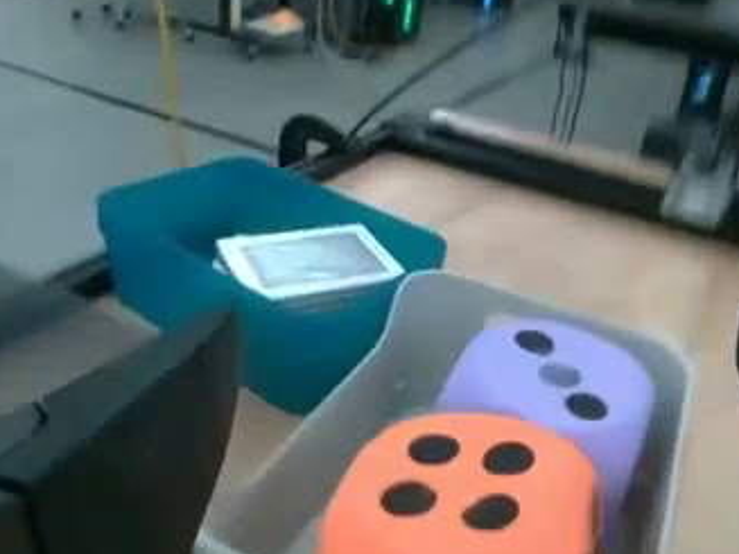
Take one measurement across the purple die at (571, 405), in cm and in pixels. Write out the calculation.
Actual size ≈ 8.0 cm
Endpoints: (473, 340), (641, 452)
Size in pixels = √((641 − 473)² + (452 − 340)²) = 202 px
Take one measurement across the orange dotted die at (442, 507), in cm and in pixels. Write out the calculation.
Actual size ≈ 8.3 cm
Endpoints: (328, 507), (595, 507)
Size in pixels = 595 − 328 = 267 px
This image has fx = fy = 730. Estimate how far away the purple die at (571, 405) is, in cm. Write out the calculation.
Depth = focal length × actual size ÷ size in pixels = 730 × 8.0 ÷ 202 = 28.9 cm
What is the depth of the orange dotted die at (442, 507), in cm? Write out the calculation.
Depth = focal length × actual size ÷ size in pixels = 730 × 8.3 ÷ 267 = 22.7 cm
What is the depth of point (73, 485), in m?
0.065
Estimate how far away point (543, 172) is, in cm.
71.6
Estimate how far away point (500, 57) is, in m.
4.554
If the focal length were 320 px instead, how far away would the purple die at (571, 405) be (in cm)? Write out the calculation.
Depth = focal length × actual size ÷ size in pixels = 320 × 8.0 ÷ 202 = 12.7 cm
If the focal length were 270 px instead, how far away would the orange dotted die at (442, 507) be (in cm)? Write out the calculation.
Depth = focal length × actual size ÷ size in pixels = 270 × 8.3 ÷ 267 = 8.4 cm
